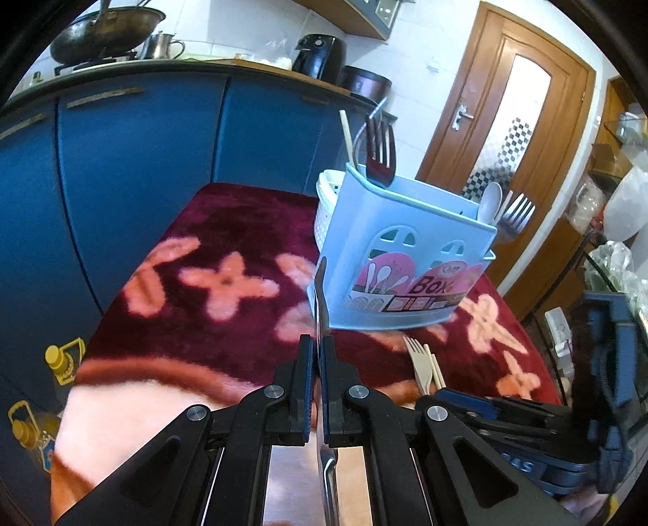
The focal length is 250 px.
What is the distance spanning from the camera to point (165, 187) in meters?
0.46

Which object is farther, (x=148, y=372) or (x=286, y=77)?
(x=286, y=77)

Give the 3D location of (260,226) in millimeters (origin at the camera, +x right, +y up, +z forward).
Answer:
(-81, 70, 337)

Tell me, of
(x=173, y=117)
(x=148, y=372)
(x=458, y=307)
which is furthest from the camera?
(x=173, y=117)

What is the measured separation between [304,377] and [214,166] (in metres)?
0.62

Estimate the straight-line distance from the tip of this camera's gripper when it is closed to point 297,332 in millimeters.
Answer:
89

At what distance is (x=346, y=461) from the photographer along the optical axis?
0.14 m

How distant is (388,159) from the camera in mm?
134

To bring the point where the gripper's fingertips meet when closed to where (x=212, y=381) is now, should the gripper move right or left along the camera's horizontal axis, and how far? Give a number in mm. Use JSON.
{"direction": "left", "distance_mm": 75}

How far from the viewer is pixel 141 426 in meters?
0.11

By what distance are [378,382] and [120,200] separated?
1.788 ft

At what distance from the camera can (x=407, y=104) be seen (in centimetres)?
121.3

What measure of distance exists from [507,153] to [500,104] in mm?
313

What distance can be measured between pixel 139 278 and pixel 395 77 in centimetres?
170.5

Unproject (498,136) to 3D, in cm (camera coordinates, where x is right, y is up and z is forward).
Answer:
(105.3, 82.6, 100.8)

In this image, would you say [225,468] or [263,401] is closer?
[225,468]

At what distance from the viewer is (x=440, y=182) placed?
4.437 ft

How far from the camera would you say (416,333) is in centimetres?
25.4

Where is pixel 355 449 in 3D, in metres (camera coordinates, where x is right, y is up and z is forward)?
(0.026, -0.121, 0.143)

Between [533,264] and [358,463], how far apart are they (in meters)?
1.57

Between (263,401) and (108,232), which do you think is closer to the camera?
(263,401)

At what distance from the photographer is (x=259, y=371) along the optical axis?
0.17 meters

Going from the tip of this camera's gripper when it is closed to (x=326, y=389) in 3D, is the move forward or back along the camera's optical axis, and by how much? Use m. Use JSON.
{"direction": "back", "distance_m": 0.048}

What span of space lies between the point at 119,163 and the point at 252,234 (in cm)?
33.4

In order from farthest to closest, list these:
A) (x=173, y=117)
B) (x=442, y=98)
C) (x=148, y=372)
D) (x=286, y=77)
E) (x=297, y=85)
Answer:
(x=442, y=98) → (x=297, y=85) → (x=286, y=77) → (x=173, y=117) → (x=148, y=372)

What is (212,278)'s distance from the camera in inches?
9.43

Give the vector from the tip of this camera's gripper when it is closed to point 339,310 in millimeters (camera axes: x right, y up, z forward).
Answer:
(19, 5, 95)
